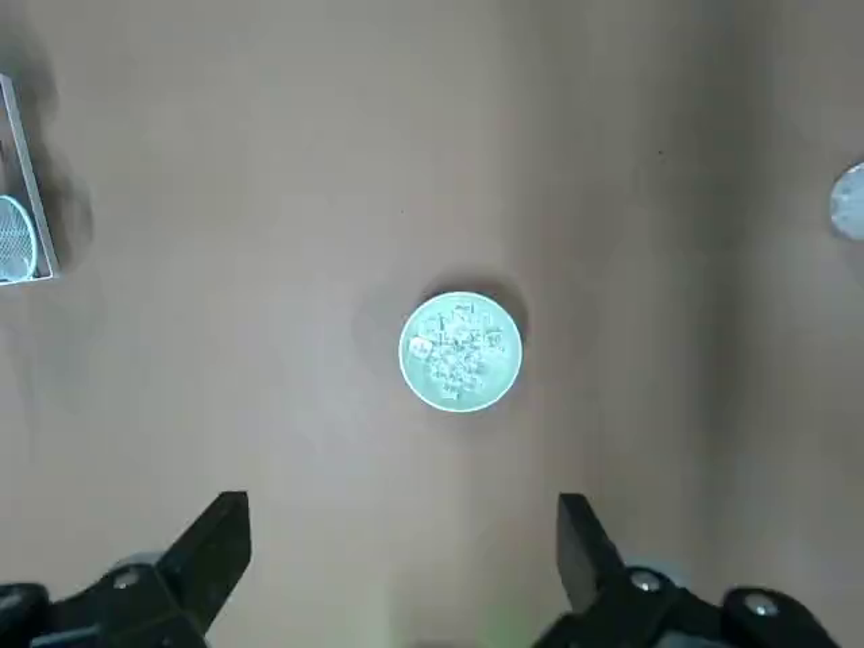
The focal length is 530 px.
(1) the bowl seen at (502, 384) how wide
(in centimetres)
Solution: 14 cm
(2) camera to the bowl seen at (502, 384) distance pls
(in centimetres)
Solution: 60 cm
